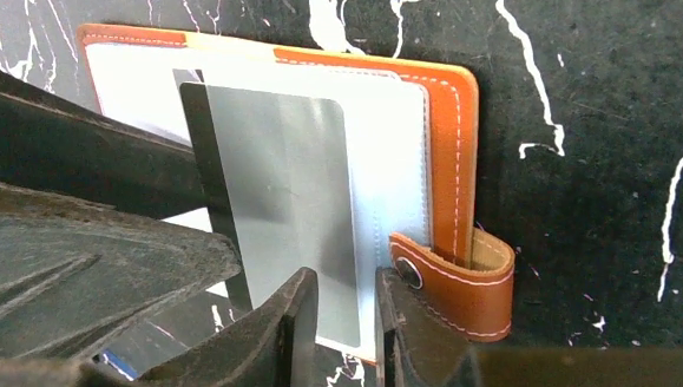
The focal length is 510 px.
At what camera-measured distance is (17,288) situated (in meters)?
0.122

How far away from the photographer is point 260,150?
0.484 ft

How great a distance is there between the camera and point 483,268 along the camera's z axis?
0.124m

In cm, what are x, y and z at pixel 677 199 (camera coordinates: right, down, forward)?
(6.7, 0.1, 9.8)

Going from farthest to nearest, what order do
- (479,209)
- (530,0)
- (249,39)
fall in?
(249,39) → (479,209) → (530,0)

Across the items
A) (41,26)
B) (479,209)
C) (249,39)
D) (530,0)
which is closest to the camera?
(530,0)

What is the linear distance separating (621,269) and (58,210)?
5.05 inches

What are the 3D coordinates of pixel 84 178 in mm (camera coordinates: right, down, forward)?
(-77, -4, 157)

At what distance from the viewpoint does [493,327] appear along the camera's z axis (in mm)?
123

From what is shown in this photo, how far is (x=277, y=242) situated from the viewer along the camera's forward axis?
0.529 feet

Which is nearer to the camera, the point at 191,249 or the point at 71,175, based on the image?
the point at 191,249

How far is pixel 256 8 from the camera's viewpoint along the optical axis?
14.6 cm

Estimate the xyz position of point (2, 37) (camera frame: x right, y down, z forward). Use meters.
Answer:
(-0.158, -0.073, 0.249)

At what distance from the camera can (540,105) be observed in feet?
0.353

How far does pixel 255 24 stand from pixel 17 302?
94mm

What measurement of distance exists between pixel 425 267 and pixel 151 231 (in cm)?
6.9

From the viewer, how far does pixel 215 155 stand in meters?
0.157

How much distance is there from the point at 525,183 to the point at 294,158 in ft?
0.203

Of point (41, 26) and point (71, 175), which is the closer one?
point (71, 175)

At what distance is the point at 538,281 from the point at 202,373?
8.7cm

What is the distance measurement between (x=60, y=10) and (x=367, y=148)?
0.153 meters

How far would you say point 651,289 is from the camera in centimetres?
10.8

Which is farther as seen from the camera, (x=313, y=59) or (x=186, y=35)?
(x=186, y=35)
